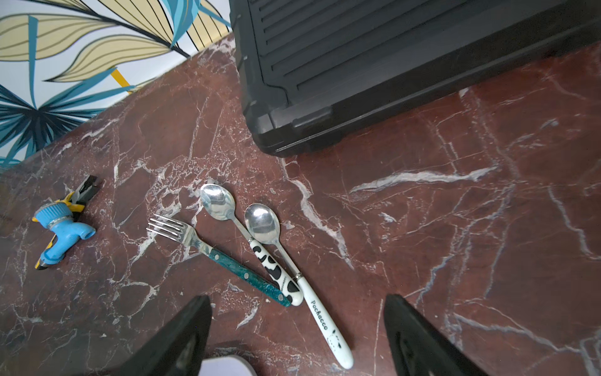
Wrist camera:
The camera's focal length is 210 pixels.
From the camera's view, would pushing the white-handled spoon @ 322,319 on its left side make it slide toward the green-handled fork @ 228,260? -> no
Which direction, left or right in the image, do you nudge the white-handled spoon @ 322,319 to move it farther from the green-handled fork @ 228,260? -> right
